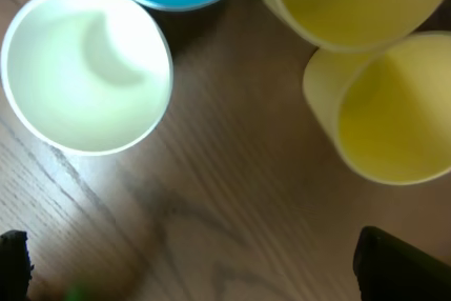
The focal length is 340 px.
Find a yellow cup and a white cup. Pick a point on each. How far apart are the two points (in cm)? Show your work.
Yellow cup: pixel (406, 100), depth ≈ 20.6 cm
White cup: pixel (88, 68), depth ≈ 23.4 cm
Gap in the image plane ≈ 20.2 cm
Depth gap = 23.4 - 20.6 = 2.8 cm
Distance = sqrt(gap in the image plane^2 + depth gap^2) = sqrt(20.2^2 + 2.8^2) = 20.4 cm
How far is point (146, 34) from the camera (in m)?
0.228
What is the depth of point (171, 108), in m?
0.248
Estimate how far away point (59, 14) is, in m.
0.179
